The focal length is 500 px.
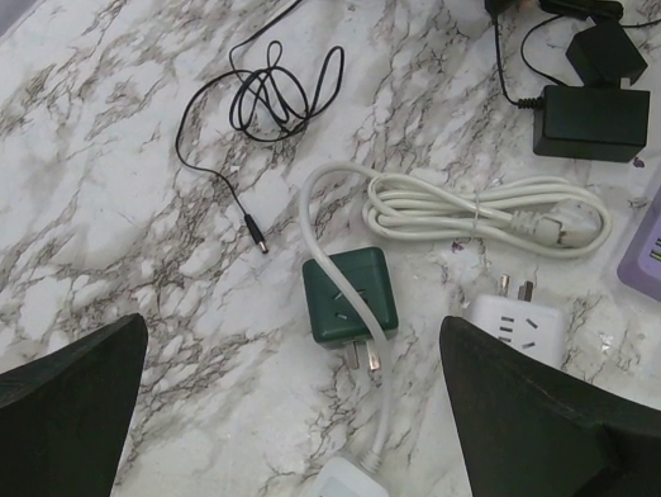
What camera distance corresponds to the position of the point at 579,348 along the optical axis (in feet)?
1.158

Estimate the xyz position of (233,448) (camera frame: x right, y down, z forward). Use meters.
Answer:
(-0.072, 0.148, 0.361)

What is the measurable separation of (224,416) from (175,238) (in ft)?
0.500

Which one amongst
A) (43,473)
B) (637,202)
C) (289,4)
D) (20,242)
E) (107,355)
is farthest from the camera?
(289,4)

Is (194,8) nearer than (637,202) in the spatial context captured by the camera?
No

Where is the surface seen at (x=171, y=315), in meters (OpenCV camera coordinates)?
(-0.129, 0.054, 0.398)

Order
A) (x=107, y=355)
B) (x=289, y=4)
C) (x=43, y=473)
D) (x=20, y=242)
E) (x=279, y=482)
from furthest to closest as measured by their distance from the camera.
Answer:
(x=289, y=4) > (x=20, y=242) > (x=279, y=482) > (x=107, y=355) > (x=43, y=473)

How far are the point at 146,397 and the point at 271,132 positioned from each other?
0.243 m

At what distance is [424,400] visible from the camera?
0.355 m

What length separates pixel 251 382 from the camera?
374 mm

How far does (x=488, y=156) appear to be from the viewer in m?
0.404

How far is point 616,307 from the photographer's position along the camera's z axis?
358 millimetres

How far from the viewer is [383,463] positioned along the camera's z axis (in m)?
0.346

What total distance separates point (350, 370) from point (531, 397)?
0.287 meters

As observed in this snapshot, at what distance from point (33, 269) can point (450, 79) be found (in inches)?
15.67

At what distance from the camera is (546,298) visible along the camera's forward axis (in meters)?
0.366

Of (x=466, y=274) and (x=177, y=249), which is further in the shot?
(x=177, y=249)

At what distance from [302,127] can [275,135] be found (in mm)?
24

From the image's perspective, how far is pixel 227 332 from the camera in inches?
15.27

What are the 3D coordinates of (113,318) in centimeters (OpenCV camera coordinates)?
(-18.0, 5.8, 40.3)

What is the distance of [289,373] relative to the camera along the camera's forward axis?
1.222 ft

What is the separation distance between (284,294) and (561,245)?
20.5cm

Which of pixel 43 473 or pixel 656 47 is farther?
pixel 656 47
